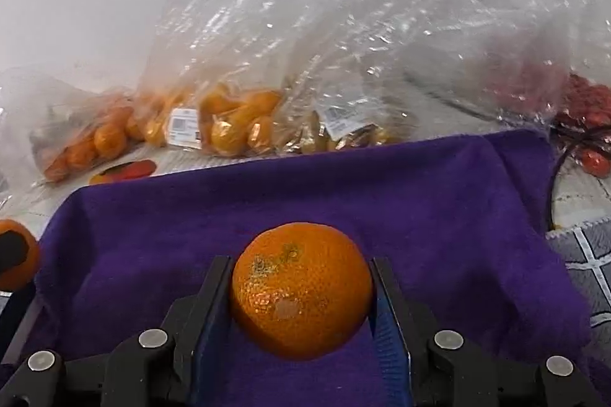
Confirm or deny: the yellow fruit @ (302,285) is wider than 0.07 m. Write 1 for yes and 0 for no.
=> 0
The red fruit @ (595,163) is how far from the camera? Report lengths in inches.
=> roughly 8.5 in
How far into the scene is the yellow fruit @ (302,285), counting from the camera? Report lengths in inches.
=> roughly 3.7 in
